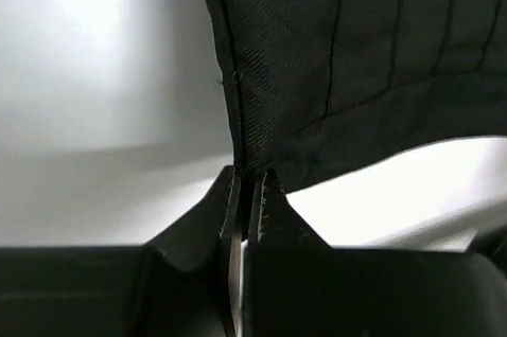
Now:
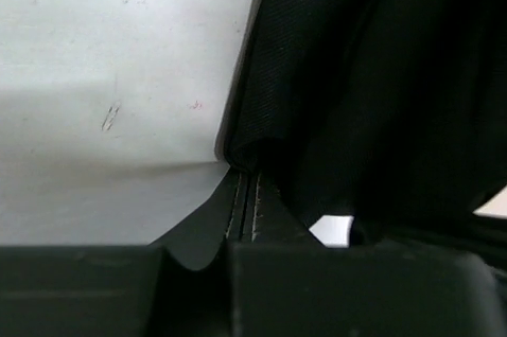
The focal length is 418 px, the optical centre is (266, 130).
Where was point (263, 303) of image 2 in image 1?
on the gripper
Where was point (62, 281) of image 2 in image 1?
on the gripper
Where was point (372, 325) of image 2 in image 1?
on the gripper
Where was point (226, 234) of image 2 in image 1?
on the gripper
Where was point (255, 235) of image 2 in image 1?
on the gripper
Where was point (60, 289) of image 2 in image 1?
on the gripper
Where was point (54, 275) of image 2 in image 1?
on the gripper
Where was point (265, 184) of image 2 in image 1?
on the gripper
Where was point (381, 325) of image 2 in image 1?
on the gripper
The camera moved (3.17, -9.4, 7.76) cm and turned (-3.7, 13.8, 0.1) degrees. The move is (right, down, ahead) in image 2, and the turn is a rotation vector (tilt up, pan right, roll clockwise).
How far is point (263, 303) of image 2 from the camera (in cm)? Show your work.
Same point in image 1: it moves with the camera, so can't triangulate
Estimated depth ≈ 3.1 cm
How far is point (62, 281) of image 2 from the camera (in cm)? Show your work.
Same point in image 1: it moves with the camera, so can't triangulate
Estimated depth ≈ 3.3 cm
